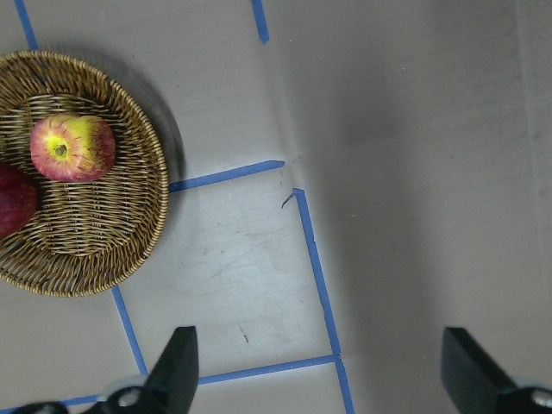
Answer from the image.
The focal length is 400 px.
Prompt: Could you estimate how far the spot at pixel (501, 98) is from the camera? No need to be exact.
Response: 397 mm

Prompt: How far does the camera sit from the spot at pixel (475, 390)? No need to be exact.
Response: 111 mm

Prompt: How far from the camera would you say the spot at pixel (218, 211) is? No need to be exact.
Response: 446 mm

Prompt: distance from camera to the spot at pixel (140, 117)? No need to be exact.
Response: 387 mm

